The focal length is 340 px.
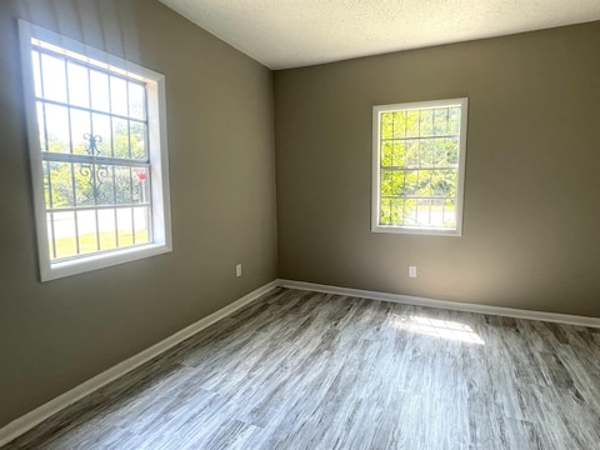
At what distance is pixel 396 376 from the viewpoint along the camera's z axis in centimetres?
235

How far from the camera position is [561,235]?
3.07 meters

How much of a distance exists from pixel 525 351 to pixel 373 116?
2.66 m

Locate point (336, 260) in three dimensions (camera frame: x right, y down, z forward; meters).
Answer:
(0.46, 0.44, 4.10)

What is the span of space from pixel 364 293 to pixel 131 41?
10.7 feet

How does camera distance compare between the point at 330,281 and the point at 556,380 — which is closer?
the point at 556,380

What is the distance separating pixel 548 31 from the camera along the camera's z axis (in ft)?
9.64

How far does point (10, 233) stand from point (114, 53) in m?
1.32

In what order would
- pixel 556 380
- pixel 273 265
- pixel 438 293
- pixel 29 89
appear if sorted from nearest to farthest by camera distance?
1. pixel 29 89
2. pixel 556 380
3. pixel 438 293
4. pixel 273 265

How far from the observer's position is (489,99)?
126 inches

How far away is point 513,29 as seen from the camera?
9.73 ft

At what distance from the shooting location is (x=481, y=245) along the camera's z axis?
11.1 feet

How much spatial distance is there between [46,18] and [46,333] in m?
1.79

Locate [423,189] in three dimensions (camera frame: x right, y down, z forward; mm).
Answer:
(1352, -389, 3624)

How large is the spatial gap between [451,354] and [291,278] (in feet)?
7.34

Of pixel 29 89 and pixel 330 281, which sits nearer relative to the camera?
pixel 29 89

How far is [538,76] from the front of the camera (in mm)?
3014

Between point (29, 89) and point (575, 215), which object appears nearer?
point (29, 89)

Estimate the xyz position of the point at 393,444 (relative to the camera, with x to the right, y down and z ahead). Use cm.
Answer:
(49, 114, 173)

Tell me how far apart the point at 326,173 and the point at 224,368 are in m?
2.43

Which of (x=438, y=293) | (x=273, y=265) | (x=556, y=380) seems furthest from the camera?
(x=273, y=265)

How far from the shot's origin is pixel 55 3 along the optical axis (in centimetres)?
200

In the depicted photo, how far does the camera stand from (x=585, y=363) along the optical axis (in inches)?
95.6
